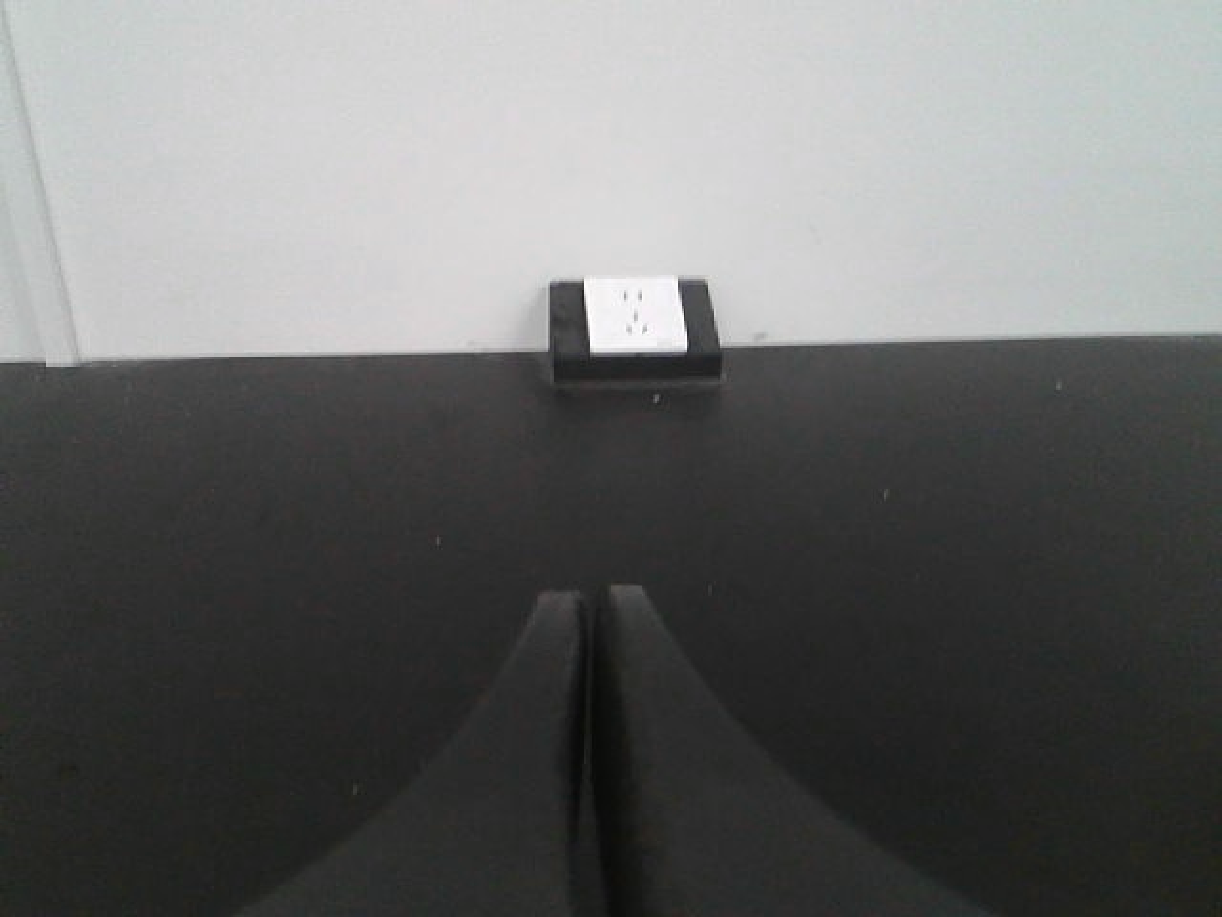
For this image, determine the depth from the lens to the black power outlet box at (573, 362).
roughly 801 mm

